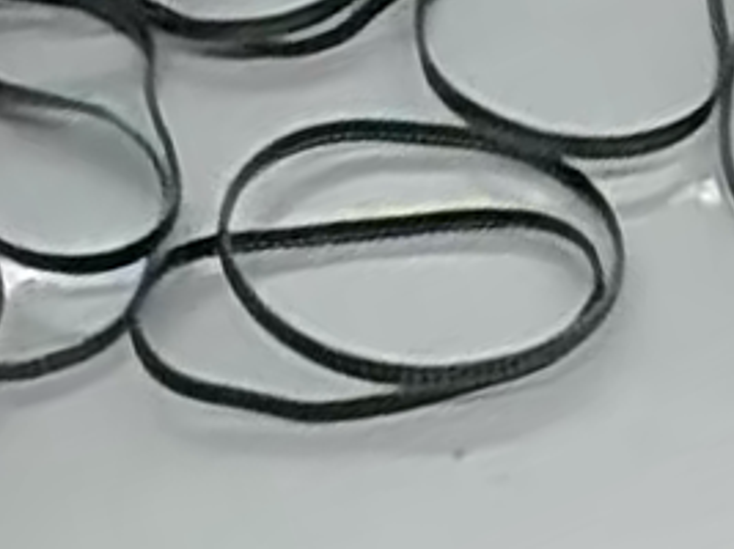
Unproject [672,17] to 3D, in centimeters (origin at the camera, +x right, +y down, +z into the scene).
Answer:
(5.5, -4.6, 34.6)

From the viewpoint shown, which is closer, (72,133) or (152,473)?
(152,473)

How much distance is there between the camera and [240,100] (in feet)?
1.094

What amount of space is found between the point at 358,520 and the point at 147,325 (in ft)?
0.154

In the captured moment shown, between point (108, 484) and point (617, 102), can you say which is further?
point (617, 102)

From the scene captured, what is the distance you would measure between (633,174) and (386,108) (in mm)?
43

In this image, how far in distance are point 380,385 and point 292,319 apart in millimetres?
17

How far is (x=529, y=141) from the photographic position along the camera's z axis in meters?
0.323

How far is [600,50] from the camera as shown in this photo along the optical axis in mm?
341

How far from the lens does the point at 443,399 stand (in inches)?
11.75

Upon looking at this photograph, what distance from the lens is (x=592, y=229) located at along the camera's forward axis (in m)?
0.314

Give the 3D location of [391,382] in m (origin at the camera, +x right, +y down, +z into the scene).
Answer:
(0.004, 0.016, 0.296)

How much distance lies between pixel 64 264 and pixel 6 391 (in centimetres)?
2.2

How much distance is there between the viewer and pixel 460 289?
1.005ft

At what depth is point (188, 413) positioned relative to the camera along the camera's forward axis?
0.298m

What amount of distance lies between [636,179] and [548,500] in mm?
62

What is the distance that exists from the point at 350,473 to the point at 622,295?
54 mm

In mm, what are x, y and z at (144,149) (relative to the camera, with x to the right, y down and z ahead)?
(-37, -21, 327)

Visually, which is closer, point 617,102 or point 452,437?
point 452,437

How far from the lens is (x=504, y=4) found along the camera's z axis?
35.1cm

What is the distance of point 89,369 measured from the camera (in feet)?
0.997
